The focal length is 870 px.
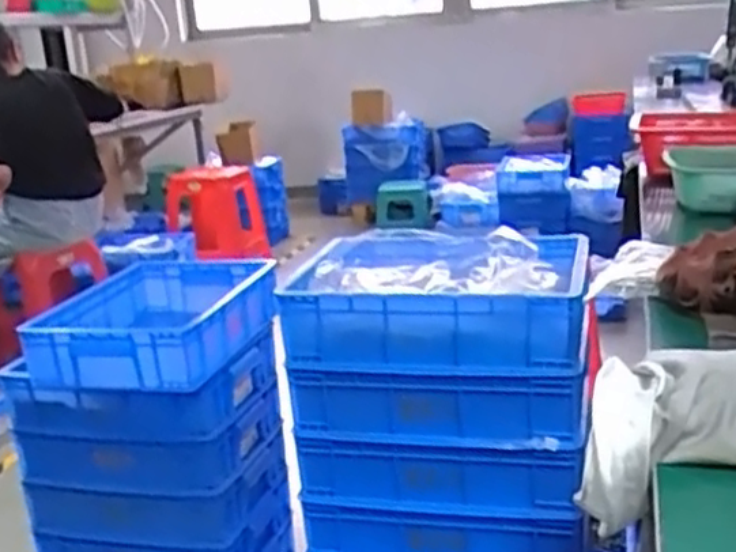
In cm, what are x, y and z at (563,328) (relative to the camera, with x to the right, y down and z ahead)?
(24.3, 6.5, 107.3)

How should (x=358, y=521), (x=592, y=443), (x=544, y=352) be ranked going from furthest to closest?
(x=358, y=521), (x=544, y=352), (x=592, y=443)

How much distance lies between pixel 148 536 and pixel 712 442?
1151mm

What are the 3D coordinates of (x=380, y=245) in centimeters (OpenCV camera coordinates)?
(2.0, -4.9, 140.4)

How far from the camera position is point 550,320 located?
1.075 metres

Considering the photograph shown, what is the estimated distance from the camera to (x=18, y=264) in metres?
2.631

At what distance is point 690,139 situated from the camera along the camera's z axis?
5.031ft

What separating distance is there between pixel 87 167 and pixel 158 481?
59.16 inches

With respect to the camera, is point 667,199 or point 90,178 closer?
point 667,199

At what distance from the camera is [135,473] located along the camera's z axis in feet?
4.807

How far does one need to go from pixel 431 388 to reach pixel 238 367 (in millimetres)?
491

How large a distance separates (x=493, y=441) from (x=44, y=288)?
1.880 metres

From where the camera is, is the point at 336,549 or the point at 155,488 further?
the point at 155,488

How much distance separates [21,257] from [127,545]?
132.6cm

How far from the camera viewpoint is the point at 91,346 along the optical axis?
1.361 meters

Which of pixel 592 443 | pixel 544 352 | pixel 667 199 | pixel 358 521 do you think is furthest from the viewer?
pixel 667 199

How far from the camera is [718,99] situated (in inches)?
101.29

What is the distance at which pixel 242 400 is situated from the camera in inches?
61.01

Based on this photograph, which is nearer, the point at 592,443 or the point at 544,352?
the point at 592,443

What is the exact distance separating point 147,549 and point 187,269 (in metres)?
0.528

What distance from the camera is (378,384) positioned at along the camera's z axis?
116.4cm

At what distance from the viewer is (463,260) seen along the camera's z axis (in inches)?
51.66

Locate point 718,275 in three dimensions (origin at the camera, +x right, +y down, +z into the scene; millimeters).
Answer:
(340, -1, 830)
